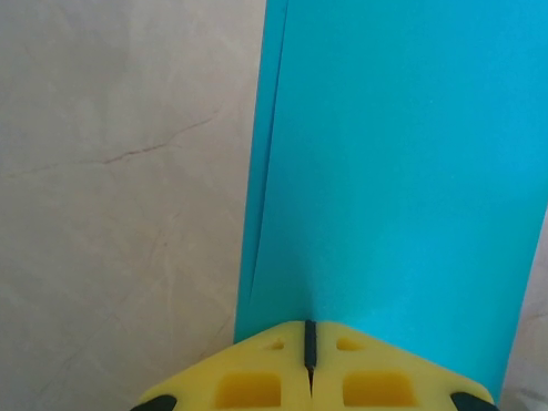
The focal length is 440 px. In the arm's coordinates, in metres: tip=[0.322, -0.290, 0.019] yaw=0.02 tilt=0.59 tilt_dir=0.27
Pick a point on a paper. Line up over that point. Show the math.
Paper: at (436, 53)
Spot straight below the gripper: (305, 340)
Offset right in the picture ≈ 0.032 m
Offset up in the picture ≈ 0.059 m
Picture right, in the arm's axes = (cos(yaw), sin(yaw)) = (cos(0.02), sin(0.02)) = (1.000, 0.020)
Picture up, in the arm's axes = (-sin(yaw), cos(yaw)) = (-0.020, 1.000)
Move = offset right × picture right + offset up × picture up = 0.032 × (1.000, 0.020) + 0.059 × (-0.020, 1.000) = (0.031, 0.060) m
Goal = tip + move = (0.322, -0.290) + (0.031, 0.060) = (0.353, -0.230) m
Length of the move = √(0.031² + 0.060²) = 0.068 m
Lined up before moving (within 0.02 m)? 0.068 ≥ 0.02, so no
